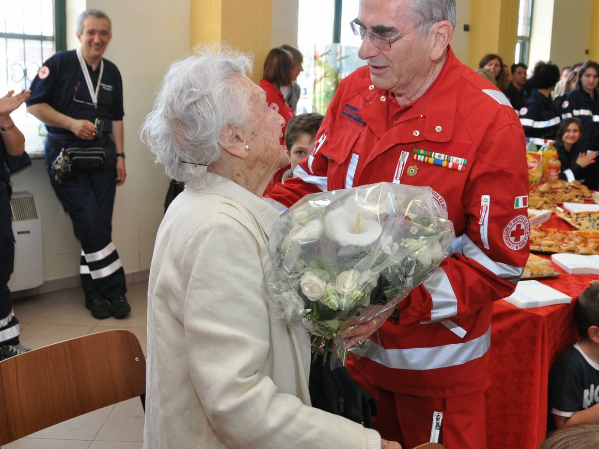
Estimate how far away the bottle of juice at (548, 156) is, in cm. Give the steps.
Edge pixels: (543, 143), (546, 171)
Actual size: about 20.2 cm
Size in pixels = sqrt((546 - 543)^2 + (171 - 143)^2) = 28 px
Focal length: about 610 px
Depth = focal length * actual size / size in pixels = 610 * 20.2 / 28 = 440.1 cm
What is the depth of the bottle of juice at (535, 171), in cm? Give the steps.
Edge pixels: (530, 151), (532, 187)
Actual size: about 24.5 cm
Size in pixels = sqrt((532 - 530)^2 + (187 - 151)^2) = 36 px
Depth = focal length * actual size / size in pixels = 610 * 24.5 / 36 = 415.1 cm
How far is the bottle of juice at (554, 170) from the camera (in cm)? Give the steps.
Edge pixels: (555, 155), (552, 182)
Actual size: about 20.1 cm
Size in pixels = sqrt((555 - 552)^2 + (182 - 155)^2) = 27 px
Depth = focal length * actual size / size in pixels = 610 * 20.1 / 27 = 454.1 cm
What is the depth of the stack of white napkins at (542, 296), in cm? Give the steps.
Edge pixels: (504, 300), (564, 293)
Actual size: about 23.7 cm
Size in pixels = sqrt((564 - 504)^2 + (300 - 293)^2) = 60 px
Depth = focal length * actual size / size in pixels = 610 * 23.7 / 60 = 240.9 cm
